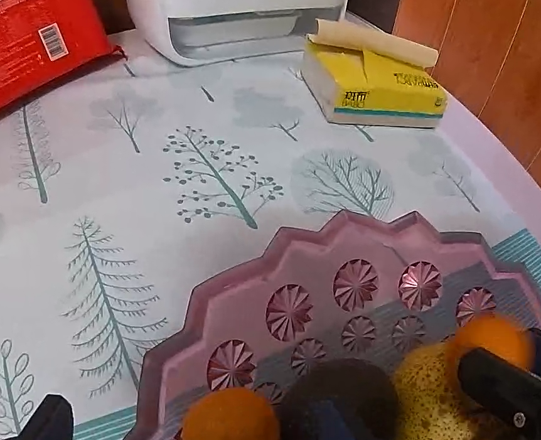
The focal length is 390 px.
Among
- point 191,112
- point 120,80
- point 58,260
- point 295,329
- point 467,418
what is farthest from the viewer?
point 120,80

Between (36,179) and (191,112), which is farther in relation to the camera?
(191,112)

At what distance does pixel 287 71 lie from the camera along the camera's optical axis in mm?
438

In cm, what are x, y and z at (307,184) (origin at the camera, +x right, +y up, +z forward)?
(3.0, 3.0, 31.6)

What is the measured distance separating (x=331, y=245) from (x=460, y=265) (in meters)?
0.085

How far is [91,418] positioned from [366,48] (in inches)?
15.47

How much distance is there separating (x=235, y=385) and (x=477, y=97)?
6.355 feet

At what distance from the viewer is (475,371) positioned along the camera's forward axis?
0.120 metres

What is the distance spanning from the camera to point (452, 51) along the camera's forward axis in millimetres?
1657

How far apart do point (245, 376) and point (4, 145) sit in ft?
1.083

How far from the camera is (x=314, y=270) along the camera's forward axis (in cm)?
19.8

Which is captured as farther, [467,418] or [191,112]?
[191,112]

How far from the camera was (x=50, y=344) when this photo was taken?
20.2cm

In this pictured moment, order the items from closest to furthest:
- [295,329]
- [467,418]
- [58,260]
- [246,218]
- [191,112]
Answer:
[467,418]
[295,329]
[58,260]
[246,218]
[191,112]

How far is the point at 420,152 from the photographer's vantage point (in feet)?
1.220

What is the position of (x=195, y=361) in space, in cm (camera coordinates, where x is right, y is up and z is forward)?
(-3.1, -6.0, 15.4)

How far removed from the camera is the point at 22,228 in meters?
0.256

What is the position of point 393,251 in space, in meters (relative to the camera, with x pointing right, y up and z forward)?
(0.070, -0.015, 0.212)

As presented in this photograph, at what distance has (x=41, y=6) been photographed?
32.0 centimetres

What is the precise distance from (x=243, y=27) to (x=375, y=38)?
0.148 m

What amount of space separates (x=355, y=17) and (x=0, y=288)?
3.079 m

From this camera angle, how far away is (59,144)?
1.053 feet

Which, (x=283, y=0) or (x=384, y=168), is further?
(x=283, y=0)
